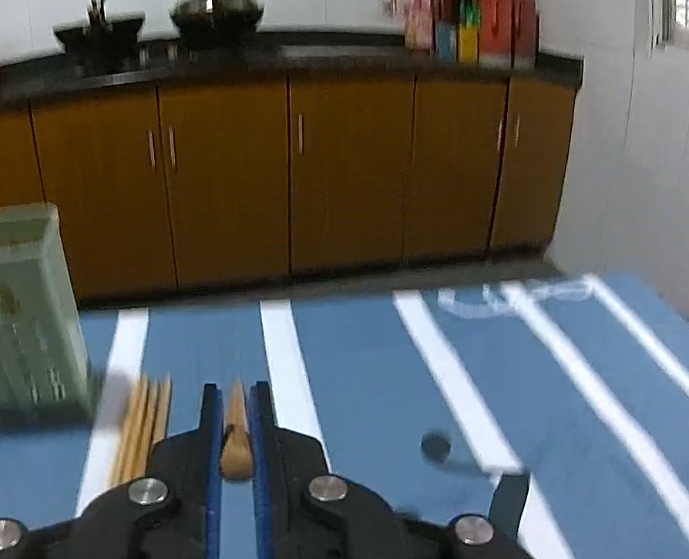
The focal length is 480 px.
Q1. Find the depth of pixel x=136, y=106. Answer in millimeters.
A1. That's 1187 mm.

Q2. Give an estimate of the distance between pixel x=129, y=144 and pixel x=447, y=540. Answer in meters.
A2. Around 1.390 m.

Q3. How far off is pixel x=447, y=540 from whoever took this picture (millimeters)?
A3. I'd say 71 mm.

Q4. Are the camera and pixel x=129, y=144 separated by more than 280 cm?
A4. No

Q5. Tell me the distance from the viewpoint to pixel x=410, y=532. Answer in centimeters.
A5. Somewhere near 7.6 cm.

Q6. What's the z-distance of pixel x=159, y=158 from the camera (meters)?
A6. Roughly 1.284 m from the viewpoint.

